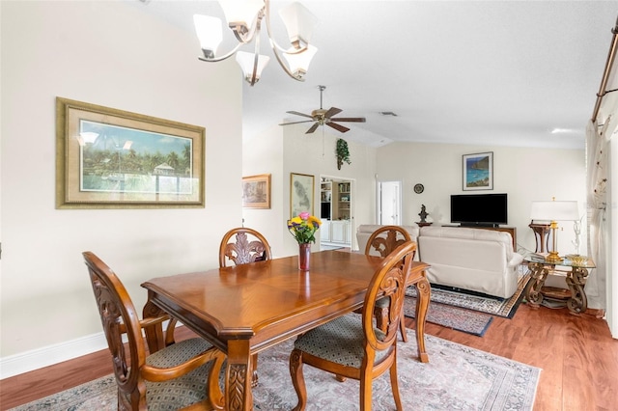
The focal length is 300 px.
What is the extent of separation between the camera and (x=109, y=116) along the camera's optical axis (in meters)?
2.45

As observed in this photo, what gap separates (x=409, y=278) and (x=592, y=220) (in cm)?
288

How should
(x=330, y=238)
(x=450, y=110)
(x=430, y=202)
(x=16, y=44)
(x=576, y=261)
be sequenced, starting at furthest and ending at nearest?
(x=330, y=238)
(x=430, y=202)
(x=450, y=110)
(x=576, y=261)
(x=16, y=44)

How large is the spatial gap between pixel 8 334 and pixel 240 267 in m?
1.68

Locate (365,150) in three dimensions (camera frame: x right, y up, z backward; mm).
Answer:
(1510, 1459, -7934)

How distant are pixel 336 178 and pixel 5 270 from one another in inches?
230

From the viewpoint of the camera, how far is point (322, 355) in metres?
1.45

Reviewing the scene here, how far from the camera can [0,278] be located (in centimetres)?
203

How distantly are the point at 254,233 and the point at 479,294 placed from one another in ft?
9.75

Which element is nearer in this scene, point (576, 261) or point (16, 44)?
point (16, 44)

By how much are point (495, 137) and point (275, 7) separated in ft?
16.3

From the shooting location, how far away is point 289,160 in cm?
602

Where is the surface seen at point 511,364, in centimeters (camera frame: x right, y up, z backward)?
(145, -114, -212)

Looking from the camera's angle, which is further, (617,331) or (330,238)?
(330,238)

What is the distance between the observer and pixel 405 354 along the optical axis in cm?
227

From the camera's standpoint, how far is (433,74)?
10.3 feet

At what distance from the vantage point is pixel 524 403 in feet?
5.60

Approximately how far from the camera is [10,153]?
6.68 feet

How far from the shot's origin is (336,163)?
23.2 ft

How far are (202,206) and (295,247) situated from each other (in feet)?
10.4

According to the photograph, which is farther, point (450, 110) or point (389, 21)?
point (450, 110)

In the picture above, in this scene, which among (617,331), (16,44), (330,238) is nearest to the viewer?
(16,44)

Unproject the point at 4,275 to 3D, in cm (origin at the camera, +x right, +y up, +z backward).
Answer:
(-209, -48, -204)
